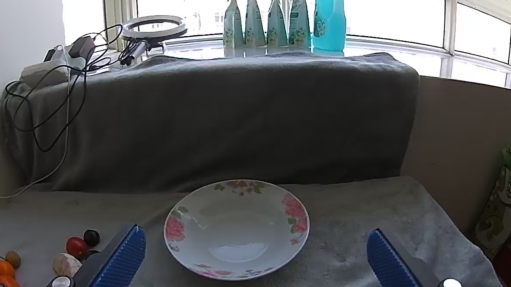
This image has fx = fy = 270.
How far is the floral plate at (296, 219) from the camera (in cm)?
32.5
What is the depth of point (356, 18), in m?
1.070
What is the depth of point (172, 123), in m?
0.409
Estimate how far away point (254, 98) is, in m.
0.398
